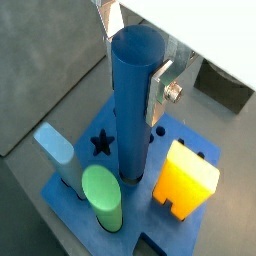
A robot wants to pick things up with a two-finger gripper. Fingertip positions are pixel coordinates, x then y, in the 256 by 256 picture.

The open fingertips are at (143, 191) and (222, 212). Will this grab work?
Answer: No

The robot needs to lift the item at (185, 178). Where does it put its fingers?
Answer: [[156, 149], [217, 207]]

